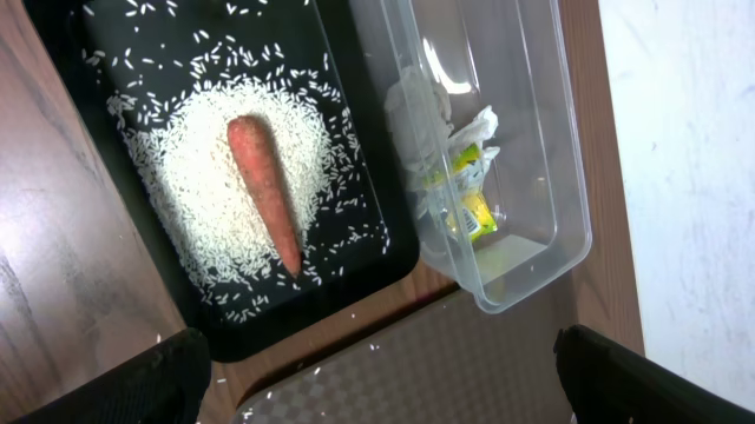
Is the carrot at (248, 134) left or right of the gripper, and by how much, in inches? Answer in JSON. Count left as positive.
=> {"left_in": 3.6}
Find the depth of the carrot at (248, 134). Report lengths in inches. Answer in JSON.
=> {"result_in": 10.6}
